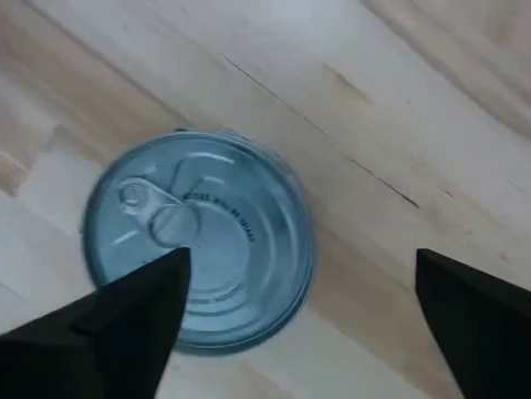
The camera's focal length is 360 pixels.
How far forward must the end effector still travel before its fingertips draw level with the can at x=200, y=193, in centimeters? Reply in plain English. Depth-wise, along the approach, the can at x=200, y=193 lies in front of the fingers by 2.5 centimeters.
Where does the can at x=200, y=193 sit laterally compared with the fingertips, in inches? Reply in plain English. The off-center distance of the can at x=200, y=193 from the gripper centerline is 1.4 inches left.
